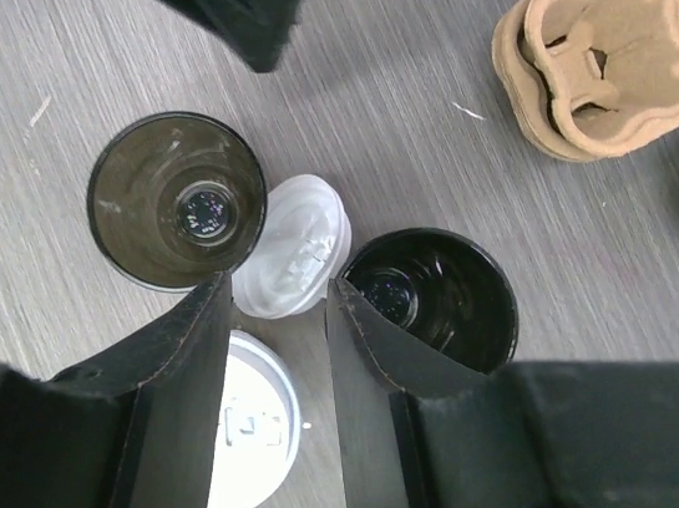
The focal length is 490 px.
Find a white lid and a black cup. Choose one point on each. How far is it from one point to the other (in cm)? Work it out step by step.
White lid: at (257, 438), depth ≈ 22.7 cm
Black cup: at (429, 279), depth ≈ 28.5 cm
Gap across the image ≈ 11.9 cm
Depth gap = 28.5 − 22.7 = 5.8 cm
Straight-line distance = √(gap across the image² + depth gap²) = √(11.9² + 5.8²) = 13.2 cm
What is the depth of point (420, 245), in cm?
24.9
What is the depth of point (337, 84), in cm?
33.4
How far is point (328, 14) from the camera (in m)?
0.335
